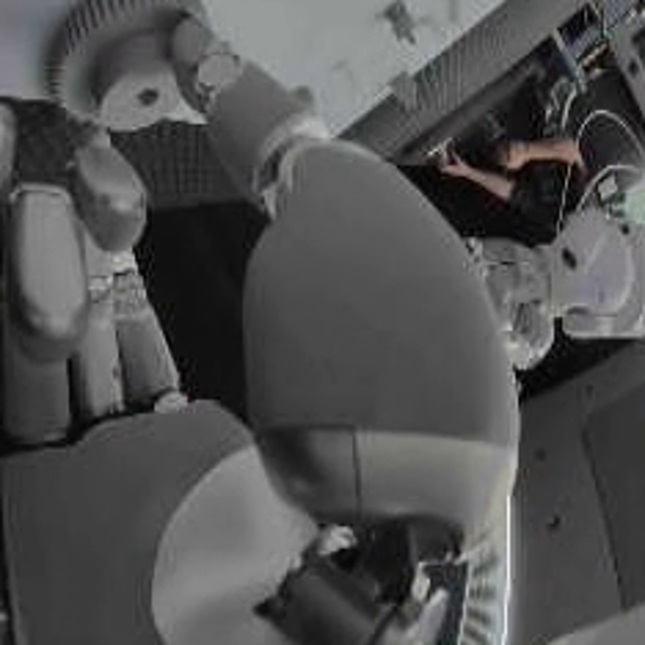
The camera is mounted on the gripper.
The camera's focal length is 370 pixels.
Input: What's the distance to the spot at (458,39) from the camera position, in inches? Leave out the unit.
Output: 12.9
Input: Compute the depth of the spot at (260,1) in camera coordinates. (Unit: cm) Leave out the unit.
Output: 12.1
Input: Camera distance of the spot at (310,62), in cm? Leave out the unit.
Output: 19.3
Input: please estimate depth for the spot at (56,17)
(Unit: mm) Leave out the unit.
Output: 71
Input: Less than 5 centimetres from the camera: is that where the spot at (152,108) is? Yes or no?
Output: No.
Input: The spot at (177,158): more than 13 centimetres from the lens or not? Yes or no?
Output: Yes.
